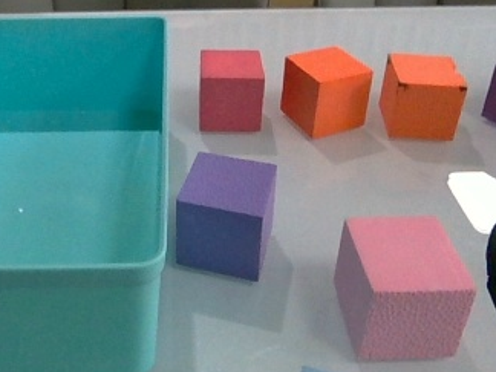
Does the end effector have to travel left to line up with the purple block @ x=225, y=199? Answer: no
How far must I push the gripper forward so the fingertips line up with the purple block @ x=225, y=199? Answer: 23.8cm
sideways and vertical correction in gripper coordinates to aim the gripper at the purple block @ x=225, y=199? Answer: 3.0cm to the right and 18.8cm down
